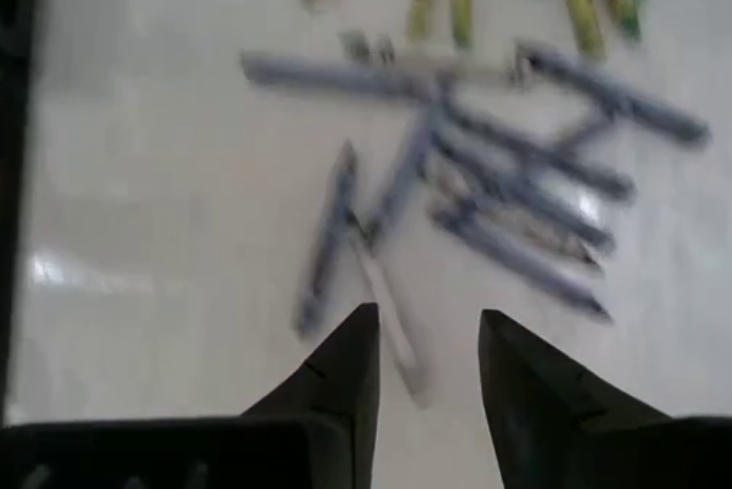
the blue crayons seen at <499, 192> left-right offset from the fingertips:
0.04m right
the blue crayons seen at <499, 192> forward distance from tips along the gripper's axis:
0.11m
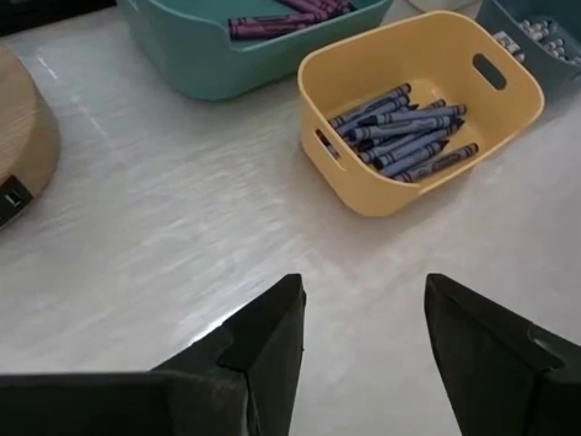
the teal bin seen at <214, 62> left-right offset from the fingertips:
0.08m left
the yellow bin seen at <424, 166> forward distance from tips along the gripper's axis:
0.19m
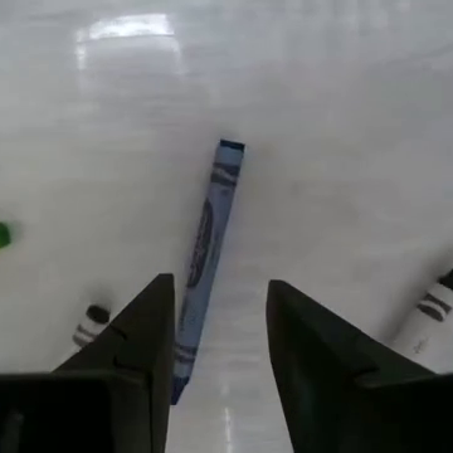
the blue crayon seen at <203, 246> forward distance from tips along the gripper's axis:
0.02m
